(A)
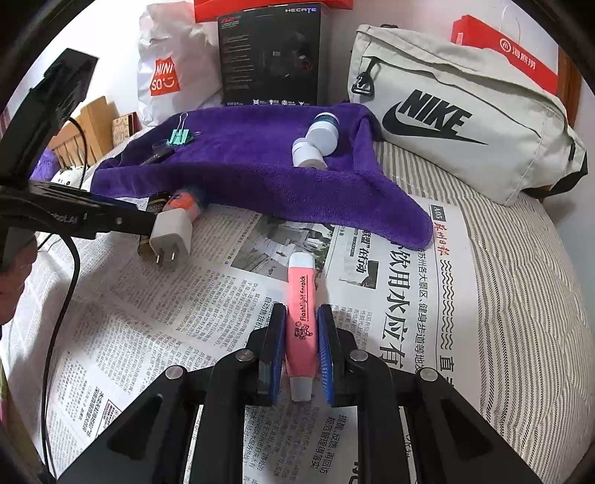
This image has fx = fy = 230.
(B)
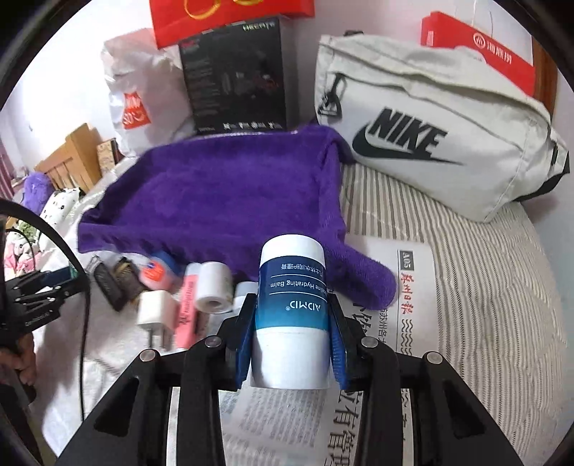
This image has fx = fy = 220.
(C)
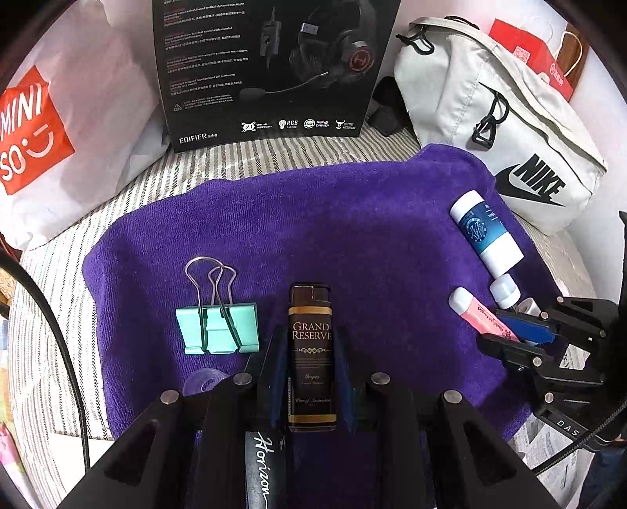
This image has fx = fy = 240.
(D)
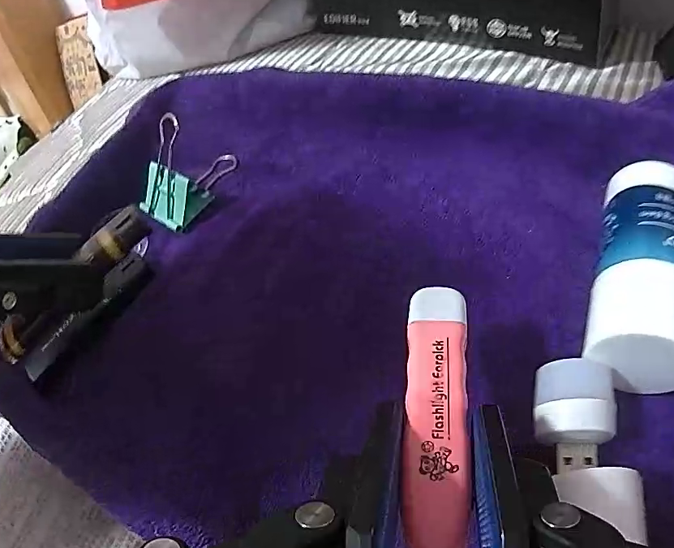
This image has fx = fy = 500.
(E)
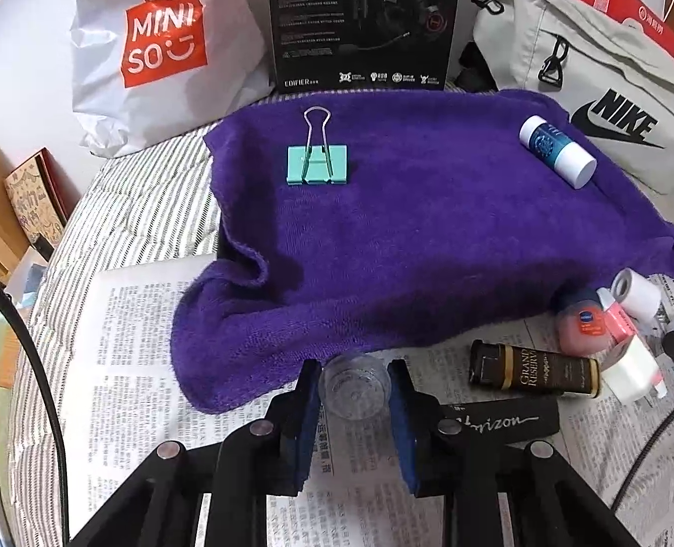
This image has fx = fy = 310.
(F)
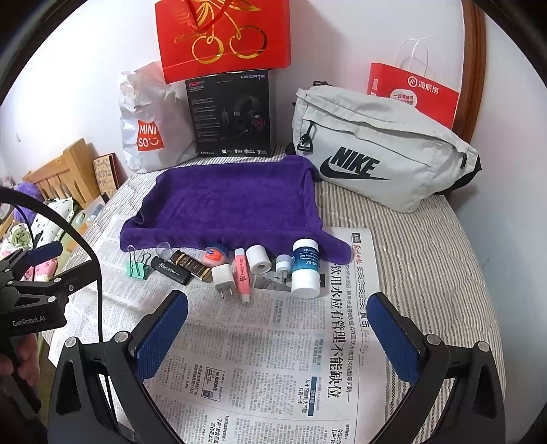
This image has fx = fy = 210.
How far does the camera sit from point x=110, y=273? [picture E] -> 17.5 cm
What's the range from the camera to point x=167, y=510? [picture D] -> 15.1 cm
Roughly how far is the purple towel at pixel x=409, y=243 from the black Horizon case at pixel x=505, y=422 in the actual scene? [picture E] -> 11.0 cm
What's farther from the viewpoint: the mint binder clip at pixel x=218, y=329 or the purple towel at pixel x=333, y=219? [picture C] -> the purple towel
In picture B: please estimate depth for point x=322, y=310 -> 9.6 cm
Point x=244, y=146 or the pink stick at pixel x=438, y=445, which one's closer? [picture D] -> the pink stick at pixel x=438, y=445
